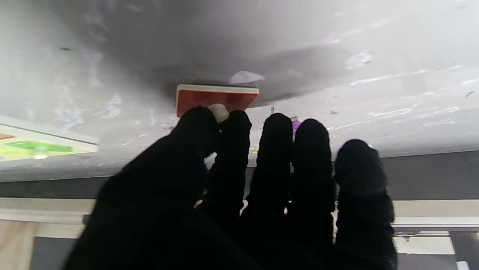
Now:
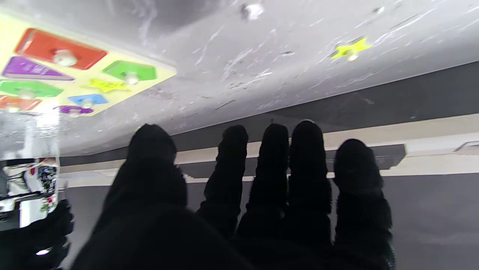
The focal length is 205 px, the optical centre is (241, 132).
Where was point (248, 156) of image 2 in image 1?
hidden
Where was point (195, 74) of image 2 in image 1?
[119, 150]
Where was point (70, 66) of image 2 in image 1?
out of view
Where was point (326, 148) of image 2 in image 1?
hidden
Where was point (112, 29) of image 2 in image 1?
[25, 125]
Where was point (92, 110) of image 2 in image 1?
out of view
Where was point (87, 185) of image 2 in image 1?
out of view
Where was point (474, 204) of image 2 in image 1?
out of view
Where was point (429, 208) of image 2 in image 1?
out of view
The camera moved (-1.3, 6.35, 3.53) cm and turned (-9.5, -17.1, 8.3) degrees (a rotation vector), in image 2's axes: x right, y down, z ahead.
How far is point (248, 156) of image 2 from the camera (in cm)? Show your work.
Match in image 1: hidden, so can't triangulate
Depth ≈ 55.2 cm
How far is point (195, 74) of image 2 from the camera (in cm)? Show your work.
Match in image 1: (119, 150)
Lens distortion: small
Without the rotation = (119, 150) rotated by (9.5, 17.1, -8.3) degrees = (193, 127)
Shift in y = 127 - 74 = 53 px
Pixels from centre = 127 - 132 = -5 px
Depth = (focal length * move down - pixels from centre * move ahead) / shift = (205 * 6.35 - (-5) * 3.53) / 53 = (1301.75 - (-17.65)) / 53 = 1319.4 / 53 = 24.9 cm
